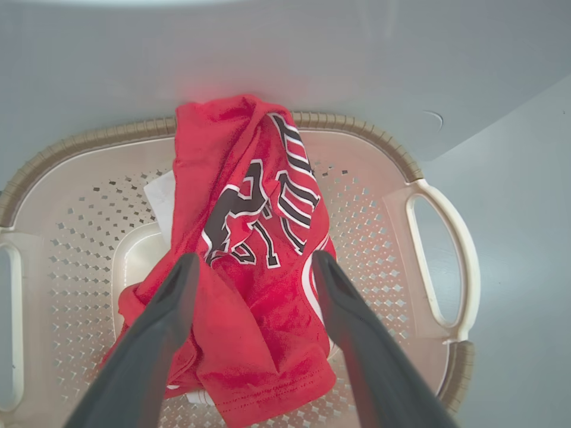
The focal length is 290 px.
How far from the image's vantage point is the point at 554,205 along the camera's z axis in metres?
0.462

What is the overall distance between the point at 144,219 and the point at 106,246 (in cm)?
4.1

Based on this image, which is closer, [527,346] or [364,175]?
[364,175]

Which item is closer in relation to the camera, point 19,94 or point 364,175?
point 19,94

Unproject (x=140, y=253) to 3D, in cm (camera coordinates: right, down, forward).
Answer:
(-14.0, 3.9, 26.9)

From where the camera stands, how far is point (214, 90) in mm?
168

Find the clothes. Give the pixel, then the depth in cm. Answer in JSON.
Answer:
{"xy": [239, 179], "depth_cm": 15.4}

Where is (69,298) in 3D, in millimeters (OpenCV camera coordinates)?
(-172, 68, 212)

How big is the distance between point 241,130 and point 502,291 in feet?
1.329

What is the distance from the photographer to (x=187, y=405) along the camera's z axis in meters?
0.207

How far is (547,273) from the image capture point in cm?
42.1

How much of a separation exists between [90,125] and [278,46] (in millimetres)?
127

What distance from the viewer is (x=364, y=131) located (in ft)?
0.659

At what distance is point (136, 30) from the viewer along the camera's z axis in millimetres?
115

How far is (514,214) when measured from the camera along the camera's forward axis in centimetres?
43.3

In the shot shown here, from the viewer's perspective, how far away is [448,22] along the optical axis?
0.516ft

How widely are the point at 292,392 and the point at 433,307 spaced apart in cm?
10.1

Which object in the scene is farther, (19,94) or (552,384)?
(552,384)

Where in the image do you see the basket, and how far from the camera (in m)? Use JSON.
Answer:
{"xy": [78, 142], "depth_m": 0.166}
